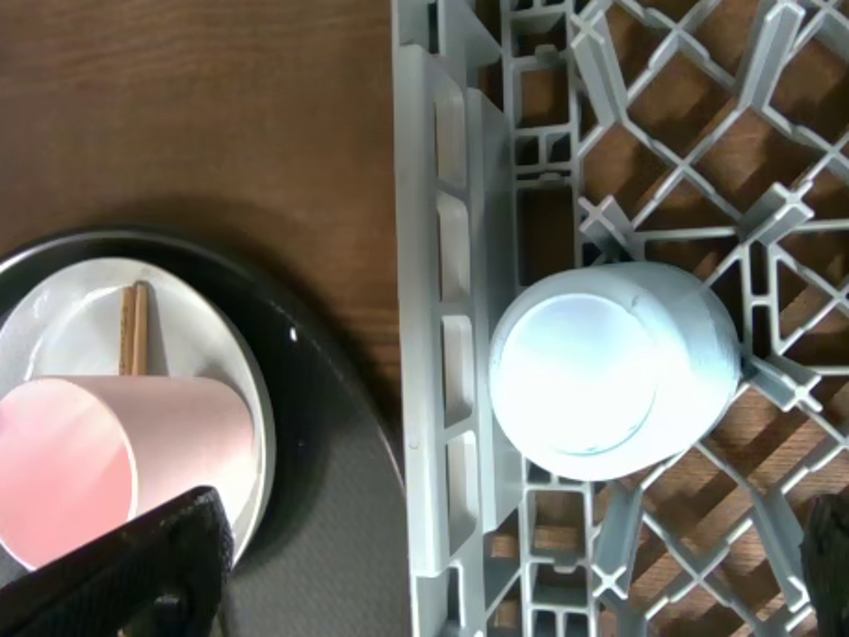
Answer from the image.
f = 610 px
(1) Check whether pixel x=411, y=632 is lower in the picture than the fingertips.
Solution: Yes.
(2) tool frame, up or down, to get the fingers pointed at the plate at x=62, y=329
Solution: Down.
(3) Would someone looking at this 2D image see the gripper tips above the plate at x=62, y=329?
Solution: No.
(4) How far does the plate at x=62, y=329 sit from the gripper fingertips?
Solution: 34.9 centimeters.
